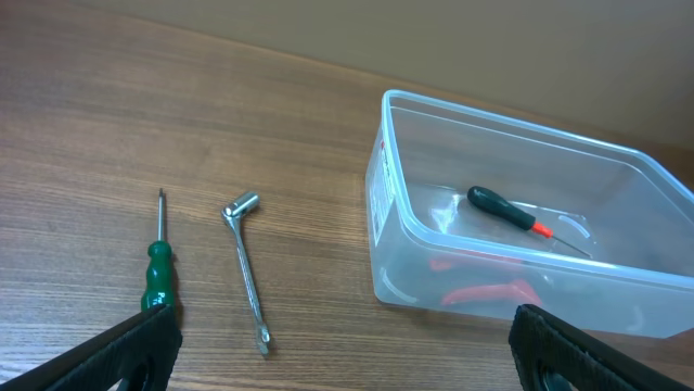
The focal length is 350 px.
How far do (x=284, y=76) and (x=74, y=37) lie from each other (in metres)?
0.271

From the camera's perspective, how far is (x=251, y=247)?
0.944 feet

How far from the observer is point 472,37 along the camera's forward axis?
569 millimetres

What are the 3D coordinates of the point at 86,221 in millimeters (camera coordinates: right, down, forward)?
(-199, 18, 266)

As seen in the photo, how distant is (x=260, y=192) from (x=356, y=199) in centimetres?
9.6

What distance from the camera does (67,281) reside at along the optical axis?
23.0 cm

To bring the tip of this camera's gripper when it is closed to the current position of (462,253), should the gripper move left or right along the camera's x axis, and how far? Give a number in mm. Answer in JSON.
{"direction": "right", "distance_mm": 72}

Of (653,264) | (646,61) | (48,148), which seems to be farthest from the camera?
(646,61)

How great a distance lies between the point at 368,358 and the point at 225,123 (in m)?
0.293

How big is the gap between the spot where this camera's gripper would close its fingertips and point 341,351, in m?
0.166

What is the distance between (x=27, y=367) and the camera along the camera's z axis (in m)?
0.193

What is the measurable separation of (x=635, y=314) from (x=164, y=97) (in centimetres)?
51.0

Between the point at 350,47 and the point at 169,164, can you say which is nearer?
the point at 169,164

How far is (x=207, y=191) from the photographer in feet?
1.046

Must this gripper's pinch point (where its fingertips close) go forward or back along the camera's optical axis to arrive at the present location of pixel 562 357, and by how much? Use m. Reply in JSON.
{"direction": "back", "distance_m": 0.022}

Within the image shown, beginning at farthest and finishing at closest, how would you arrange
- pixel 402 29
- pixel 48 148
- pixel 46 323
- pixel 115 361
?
1. pixel 402 29
2. pixel 48 148
3. pixel 46 323
4. pixel 115 361

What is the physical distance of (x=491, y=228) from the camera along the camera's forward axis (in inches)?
15.01

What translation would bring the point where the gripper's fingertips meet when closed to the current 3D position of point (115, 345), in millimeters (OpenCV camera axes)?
(-46, -4, -25)

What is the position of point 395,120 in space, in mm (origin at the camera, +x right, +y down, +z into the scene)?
(46, -75, 343)

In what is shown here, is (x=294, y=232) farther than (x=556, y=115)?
No

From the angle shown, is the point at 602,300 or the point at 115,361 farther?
the point at 602,300

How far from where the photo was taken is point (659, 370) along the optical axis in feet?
0.994

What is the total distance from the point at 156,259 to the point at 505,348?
0.895 ft

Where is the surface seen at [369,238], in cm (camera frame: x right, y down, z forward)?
(2.0, 3.8, 32.3)

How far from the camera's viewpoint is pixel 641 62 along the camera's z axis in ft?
1.982

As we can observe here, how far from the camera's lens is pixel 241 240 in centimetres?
28.5

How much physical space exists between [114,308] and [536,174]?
414 mm
